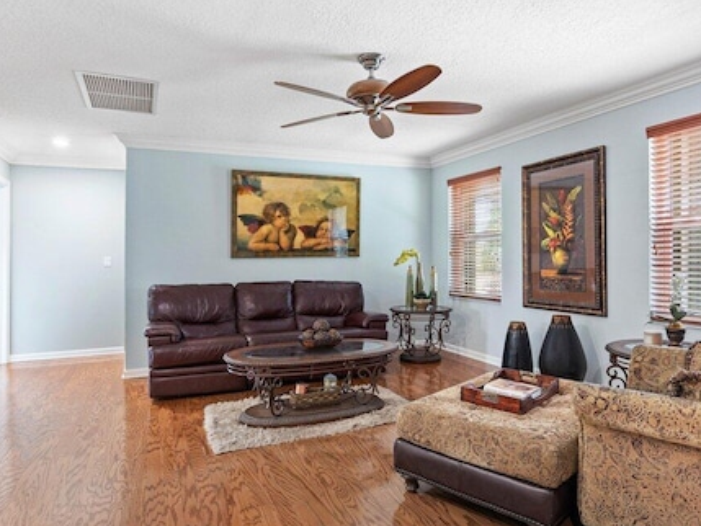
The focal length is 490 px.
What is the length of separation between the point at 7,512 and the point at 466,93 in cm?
398

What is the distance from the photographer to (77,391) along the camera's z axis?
460 centimetres

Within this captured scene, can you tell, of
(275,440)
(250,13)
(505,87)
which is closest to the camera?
(250,13)

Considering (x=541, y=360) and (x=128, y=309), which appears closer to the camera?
(x=541, y=360)

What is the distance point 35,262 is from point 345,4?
5.31m

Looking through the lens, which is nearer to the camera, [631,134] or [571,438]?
[571,438]

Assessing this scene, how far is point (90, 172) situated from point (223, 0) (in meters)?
4.57

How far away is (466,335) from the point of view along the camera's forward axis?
589 cm

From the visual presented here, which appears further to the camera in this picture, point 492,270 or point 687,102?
point 492,270

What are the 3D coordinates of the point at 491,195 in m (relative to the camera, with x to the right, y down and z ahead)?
(1.59, -0.76, 5.51)

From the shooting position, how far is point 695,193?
3457 mm

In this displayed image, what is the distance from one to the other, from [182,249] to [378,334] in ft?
7.74

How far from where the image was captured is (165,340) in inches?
172

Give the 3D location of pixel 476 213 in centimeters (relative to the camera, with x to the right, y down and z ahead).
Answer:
(149, -58, 577)

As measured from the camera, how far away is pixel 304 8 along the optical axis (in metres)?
2.64

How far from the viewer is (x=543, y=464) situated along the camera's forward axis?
1978 millimetres

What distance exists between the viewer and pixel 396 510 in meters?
2.34

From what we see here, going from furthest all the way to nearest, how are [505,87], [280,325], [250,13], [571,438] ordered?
[280,325], [505,87], [250,13], [571,438]

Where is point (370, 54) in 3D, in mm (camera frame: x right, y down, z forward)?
(129, -1337, 3187)

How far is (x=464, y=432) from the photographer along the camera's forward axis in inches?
88.4

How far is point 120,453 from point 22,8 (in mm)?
2595

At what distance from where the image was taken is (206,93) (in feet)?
13.1

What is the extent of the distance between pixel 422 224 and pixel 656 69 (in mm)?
3446
